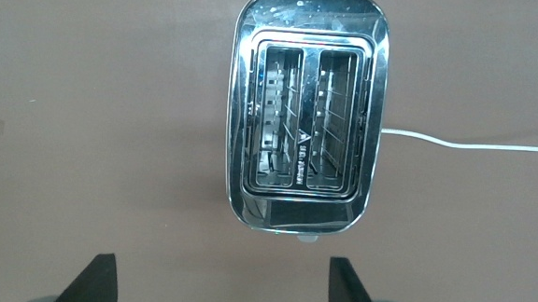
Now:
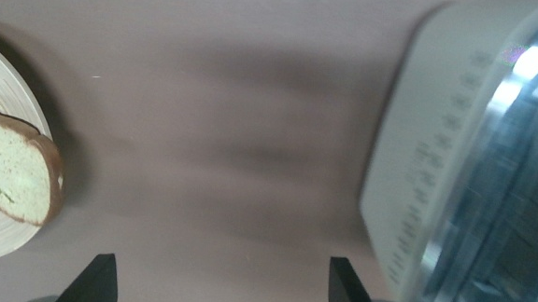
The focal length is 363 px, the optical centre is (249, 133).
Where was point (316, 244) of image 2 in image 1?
[213, 203]
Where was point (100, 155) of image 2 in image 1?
[42, 160]
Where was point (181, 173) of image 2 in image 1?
[104, 164]
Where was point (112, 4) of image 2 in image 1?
[39, 48]
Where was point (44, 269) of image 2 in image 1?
[4, 268]
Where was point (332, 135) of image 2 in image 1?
[206, 117]
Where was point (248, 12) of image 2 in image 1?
[133, 41]
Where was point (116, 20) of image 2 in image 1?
[43, 59]
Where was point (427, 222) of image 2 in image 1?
[226, 133]
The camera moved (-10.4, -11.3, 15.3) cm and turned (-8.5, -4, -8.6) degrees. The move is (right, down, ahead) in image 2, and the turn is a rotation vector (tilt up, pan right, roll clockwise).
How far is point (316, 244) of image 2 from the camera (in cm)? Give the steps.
In image 1: (213, 203)
Lens distortion: small
With the camera's turn undone = (213, 203) rotated by (8.5, 4, 8.6) degrees = (233, 144)
Shift in y = 144 − 244 = -100 px
Pixels from centre = 144 − 133 = 11 px
Depth = (focal length × move down − pixels from centre × move ahead) / shift = (363 × (-11.3) − 11 × 15.3) / (-100) = (-4101.9 − 168.3) / (-100) = -4270.2 / (-100) = 42.7 cm
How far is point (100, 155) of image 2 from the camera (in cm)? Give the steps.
In image 1: (42, 160)
Lens distortion: small
With the camera's turn undone = (42, 160) rotated by (8.5, 4, 8.6) degrees = (76, 78)
Shift in y = 78 − 155 = -77 px
Pixels from centre = 78 − 133 = -55 px
Depth = (focal length × move down − pixels from centre × move ahead) / shift = (363 × (-11.3) − (-55) × 15.3) / (-77) = (-4101.9 − (-841.5)) / (-77) = -3260.4 / (-77) = 42.3 cm
